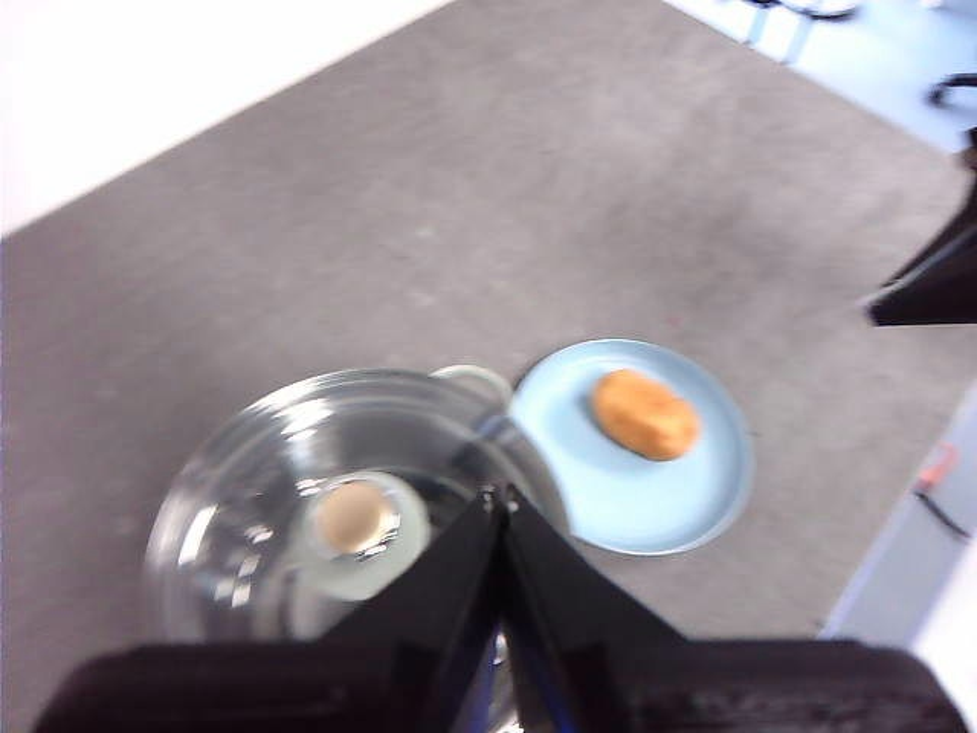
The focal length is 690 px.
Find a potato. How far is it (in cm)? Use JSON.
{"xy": [644, 414], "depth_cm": 56.7}
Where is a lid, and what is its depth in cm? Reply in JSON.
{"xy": [246, 521], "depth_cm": 43.0}
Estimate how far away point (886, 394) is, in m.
0.650
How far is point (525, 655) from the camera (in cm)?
9.6
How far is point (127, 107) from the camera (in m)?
0.710
